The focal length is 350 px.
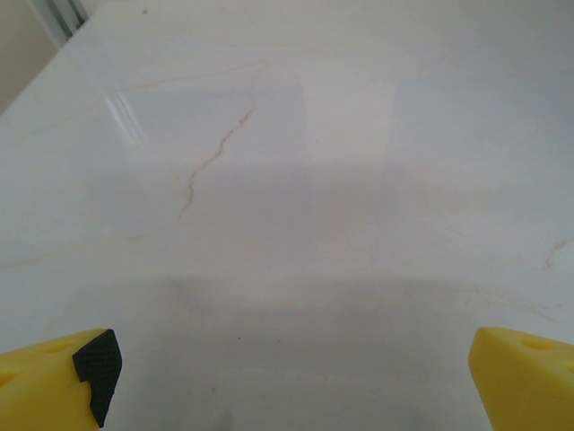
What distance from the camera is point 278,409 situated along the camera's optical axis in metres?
0.131

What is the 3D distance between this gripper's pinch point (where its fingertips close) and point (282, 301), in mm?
64

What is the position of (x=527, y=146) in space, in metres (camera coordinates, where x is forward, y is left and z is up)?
(0.197, -0.136, 0.038)

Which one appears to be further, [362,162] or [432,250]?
[362,162]

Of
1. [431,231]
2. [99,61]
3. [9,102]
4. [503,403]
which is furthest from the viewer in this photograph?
[9,102]

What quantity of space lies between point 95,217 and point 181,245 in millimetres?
60

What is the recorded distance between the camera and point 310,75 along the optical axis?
0.265 m

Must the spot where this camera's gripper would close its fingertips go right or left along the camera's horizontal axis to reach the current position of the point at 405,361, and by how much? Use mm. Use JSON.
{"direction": "right", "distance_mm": 44}

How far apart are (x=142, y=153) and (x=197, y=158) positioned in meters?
0.040

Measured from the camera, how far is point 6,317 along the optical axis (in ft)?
0.549

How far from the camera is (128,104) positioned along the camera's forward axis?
26.8 centimetres

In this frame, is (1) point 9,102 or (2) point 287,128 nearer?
(2) point 287,128

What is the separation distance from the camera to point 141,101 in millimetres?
268

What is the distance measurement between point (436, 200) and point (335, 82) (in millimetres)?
124

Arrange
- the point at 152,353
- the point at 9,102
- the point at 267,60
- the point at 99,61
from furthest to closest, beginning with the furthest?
the point at 9,102, the point at 99,61, the point at 267,60, the point at 152,353

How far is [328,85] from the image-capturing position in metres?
0.254

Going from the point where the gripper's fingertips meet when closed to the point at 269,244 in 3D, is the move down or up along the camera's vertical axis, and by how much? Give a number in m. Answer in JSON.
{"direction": "up", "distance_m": 0.020}

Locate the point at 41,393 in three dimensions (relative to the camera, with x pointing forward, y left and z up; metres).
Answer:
(0.068, 0.048, -0.035)

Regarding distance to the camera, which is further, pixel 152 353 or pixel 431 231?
pixel 431 231

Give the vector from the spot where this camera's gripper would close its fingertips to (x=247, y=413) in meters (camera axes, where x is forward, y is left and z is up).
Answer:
(0.038, 0.016, -0.039)

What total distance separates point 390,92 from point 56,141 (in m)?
0.238

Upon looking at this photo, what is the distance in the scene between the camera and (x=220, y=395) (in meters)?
0.136

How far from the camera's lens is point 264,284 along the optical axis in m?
0.163

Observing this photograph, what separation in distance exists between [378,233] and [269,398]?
0.291 ft

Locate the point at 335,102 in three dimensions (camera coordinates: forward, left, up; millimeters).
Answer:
(241, -33, 77)

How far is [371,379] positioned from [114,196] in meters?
0.172

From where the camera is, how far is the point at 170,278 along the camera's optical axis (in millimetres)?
171
